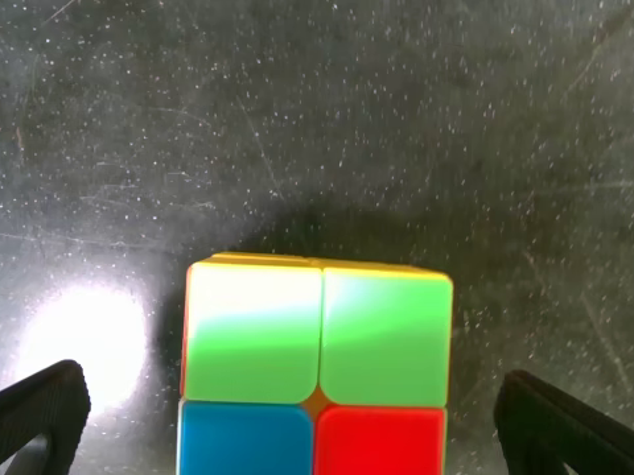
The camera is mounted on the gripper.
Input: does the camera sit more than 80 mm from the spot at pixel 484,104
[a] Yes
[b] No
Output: a
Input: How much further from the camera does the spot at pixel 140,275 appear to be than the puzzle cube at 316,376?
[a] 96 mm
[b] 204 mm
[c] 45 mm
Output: c
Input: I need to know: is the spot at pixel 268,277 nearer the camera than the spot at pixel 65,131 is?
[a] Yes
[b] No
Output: a
